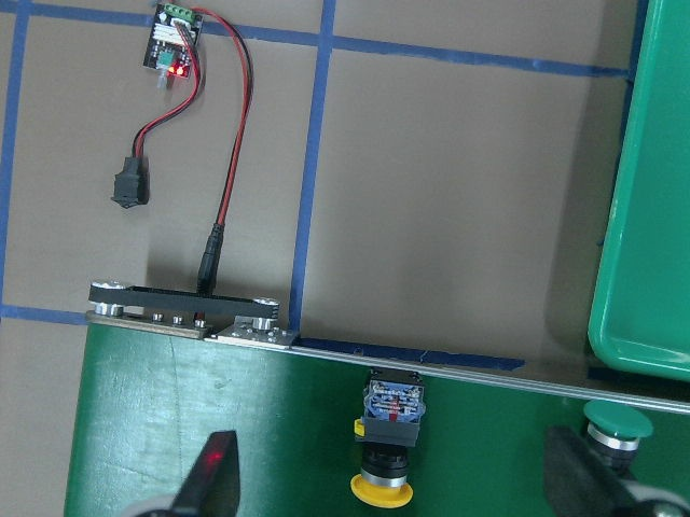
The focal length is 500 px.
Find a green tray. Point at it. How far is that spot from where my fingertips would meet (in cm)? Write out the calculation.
Where the fingertips would meet: at (386, 439), depth ≈ 16.0 cm
Green tray: at (640, 309), depth ≈ 39.5 cm
Forward = object depth - fingertip depth = 39.5 - 16.0 = 23.5 cm
Right of the fingertips ≈ 21.9 cm
Down from the fingertips ≈ -1.9 cm
Distance = √(forward² + right² + down²) = √(23.5² + 21.9² + (-1.9)²) = 32.2 cm
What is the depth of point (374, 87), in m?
0.392
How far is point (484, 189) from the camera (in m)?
0.395
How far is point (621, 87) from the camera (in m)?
0.393
